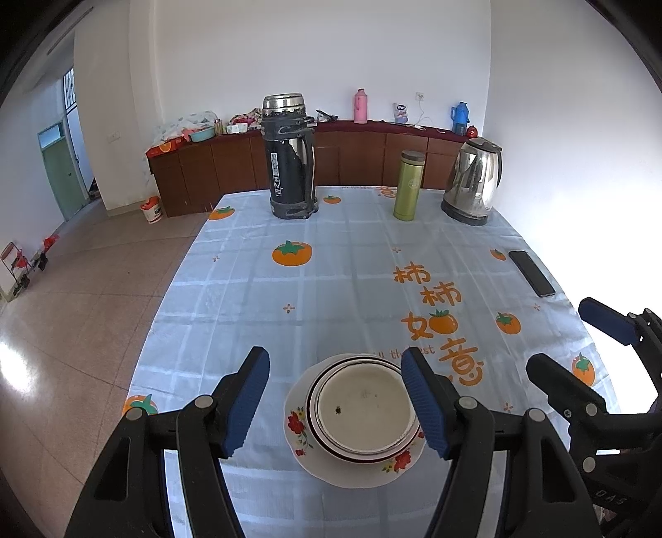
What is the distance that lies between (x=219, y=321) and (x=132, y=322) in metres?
1.605

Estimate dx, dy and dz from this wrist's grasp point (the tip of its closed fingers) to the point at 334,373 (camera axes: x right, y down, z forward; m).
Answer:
(0.002, 0.063, 0.137)

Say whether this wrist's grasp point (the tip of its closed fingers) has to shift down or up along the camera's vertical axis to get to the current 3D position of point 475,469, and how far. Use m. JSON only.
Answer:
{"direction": "down", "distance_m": 0.017}

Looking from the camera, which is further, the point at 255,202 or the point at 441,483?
the point at 255,202

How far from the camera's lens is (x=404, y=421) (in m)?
0.229

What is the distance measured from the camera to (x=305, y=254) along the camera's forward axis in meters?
0.559

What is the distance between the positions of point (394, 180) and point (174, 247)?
7.251 ft

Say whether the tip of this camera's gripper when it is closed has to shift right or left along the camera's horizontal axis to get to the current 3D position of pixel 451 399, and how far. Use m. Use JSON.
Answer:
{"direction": "right", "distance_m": 0.044}

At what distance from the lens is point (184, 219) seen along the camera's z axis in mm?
2402

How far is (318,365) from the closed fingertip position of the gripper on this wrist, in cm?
20.7

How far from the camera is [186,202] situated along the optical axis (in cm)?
238.3

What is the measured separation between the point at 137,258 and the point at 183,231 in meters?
0.573

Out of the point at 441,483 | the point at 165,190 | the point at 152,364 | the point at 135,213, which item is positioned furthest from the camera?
the point at 135,213

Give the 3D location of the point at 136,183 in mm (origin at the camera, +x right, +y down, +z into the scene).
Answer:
(-2662, -1374, 2462)

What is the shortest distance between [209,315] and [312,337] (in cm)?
20.5

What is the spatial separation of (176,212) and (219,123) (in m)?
1.145

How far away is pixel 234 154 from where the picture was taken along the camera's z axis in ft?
6.758

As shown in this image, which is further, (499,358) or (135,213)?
(135,213)

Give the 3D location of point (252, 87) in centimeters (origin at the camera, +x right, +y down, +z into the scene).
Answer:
(-82.3, -199.5, 189.3)

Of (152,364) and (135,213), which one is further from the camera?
(135,213)

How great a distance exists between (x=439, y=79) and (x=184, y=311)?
2882mm

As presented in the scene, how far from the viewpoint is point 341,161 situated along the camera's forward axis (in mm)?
2161

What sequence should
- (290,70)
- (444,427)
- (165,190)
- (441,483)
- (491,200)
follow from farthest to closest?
(165,190) > (290,70) > (491,200) > (441,483) > (444,427)

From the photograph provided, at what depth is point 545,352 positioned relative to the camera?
356 millimetres

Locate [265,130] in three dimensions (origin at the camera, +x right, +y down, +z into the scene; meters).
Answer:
(-0.160, -0.364, 0.506)

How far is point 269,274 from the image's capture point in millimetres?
515

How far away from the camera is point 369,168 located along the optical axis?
7.223 feet
